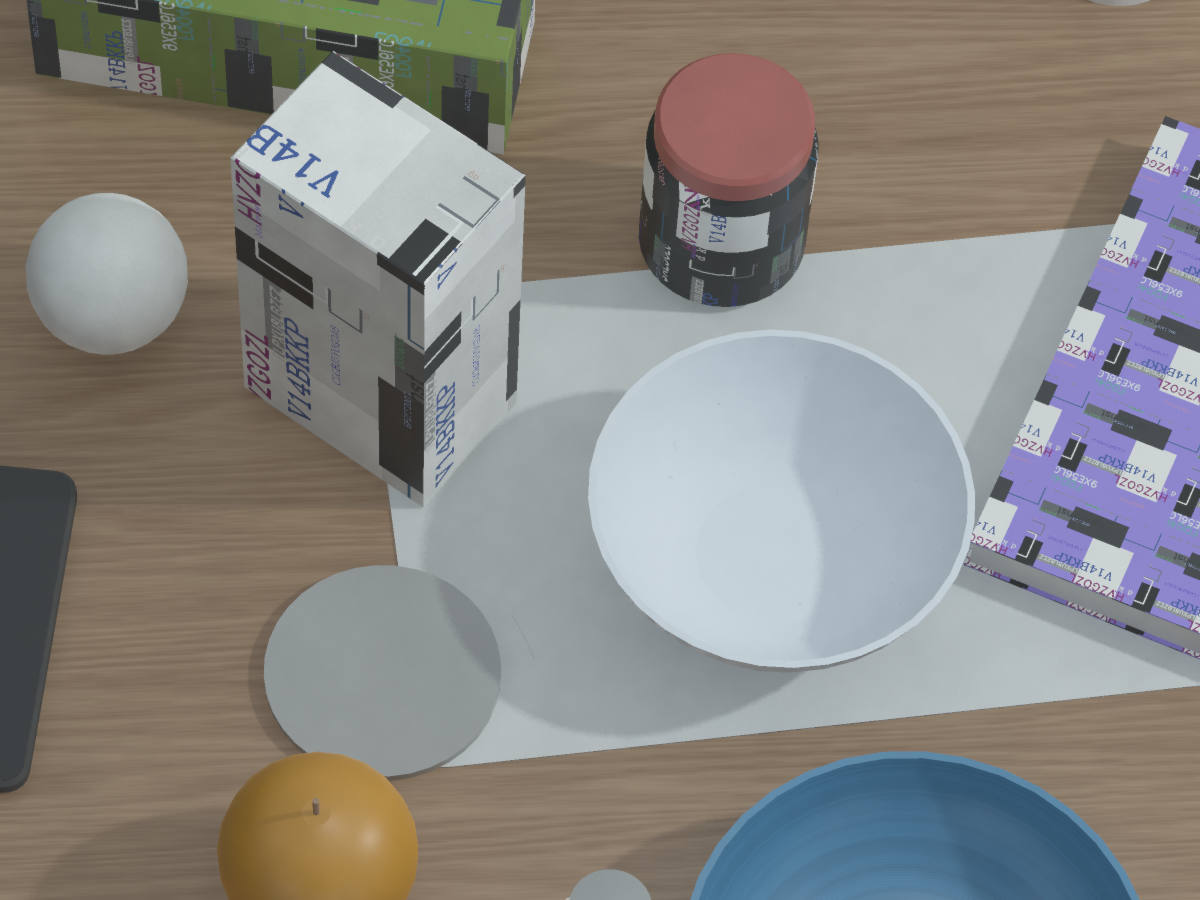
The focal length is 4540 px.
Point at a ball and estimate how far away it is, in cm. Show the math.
Location: (106, 273)
Endpoints: (26, 274), (187, 274)
Size in pixels = 187 - 26 = 161 px
Physical size ≈ 6.6 cm
Depth = focal length * physical size / size in pixels = 4540 * 6.6 / 161 = 186.1 cm
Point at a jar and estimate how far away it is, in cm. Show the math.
Location: (728, 180)
Endpoints: (709, 305), (745, 54)
Size in pixels = sqrt((745 - 709)^2 + (305 - 54)^2) = 254 px
Physical size ≈ 11.1 cm
Depth = focal length * physical size / size in pixels = 4540 * 11.1 / 254 = 198.4 cm
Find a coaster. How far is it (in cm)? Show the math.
Location: (383, 670)
Endpoints: (272, 632), (495, 705)
Size in pixels = sqrt((495 - 272)^2 + (705 - 632)^2) = 235 px
Physical size ≈ 9.5 cm
Depth = focal length * physical size / size in pixels = 4540 * 9.5 / 235 = 183.5 cm
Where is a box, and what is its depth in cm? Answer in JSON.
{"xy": [378, 276], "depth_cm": 173.4}
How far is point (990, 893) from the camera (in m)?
1.778
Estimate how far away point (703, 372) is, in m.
1.855
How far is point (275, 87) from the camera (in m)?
1.940
